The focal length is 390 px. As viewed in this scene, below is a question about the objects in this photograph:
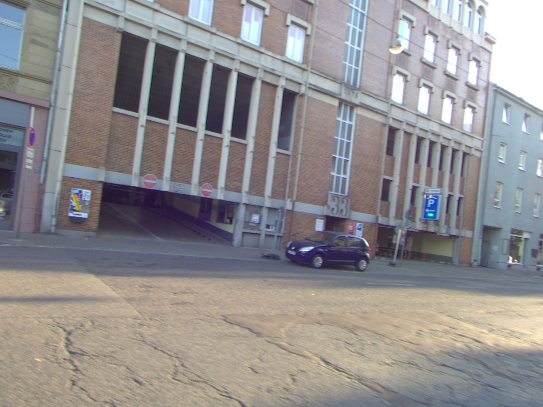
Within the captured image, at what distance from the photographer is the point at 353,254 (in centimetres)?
1697

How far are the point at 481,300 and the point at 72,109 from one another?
1521cm

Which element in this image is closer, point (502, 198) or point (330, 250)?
point (330, 250)

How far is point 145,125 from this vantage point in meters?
16.1

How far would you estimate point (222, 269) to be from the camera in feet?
36.0

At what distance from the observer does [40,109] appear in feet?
45.3

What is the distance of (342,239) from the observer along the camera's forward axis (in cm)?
1854

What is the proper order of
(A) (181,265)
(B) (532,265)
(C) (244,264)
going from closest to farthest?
1. (A) (181,265)
2. (C) (244,264)
3. (B) (532,265)

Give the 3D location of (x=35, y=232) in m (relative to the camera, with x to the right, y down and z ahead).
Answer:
(-8.44, 0.99, 13.66)

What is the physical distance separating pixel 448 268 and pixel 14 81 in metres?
25.7

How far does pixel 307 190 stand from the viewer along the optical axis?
818 inches

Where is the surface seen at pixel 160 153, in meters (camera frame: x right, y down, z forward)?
(-4.71, -2.06, 16.53)

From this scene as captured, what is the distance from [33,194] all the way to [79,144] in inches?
94.9

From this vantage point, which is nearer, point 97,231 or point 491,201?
point 97,231

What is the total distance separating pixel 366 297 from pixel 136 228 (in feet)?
42.9

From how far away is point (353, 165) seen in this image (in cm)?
2267

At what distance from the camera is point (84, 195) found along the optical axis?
14.5 metres

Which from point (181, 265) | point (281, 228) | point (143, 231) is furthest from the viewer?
point (143, 231)

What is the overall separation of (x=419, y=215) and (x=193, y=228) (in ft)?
48.4

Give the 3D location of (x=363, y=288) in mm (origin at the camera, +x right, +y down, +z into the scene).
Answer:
(2511, 2238, 10778)

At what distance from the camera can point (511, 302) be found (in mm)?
12247

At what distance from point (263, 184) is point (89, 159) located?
8.12 metres
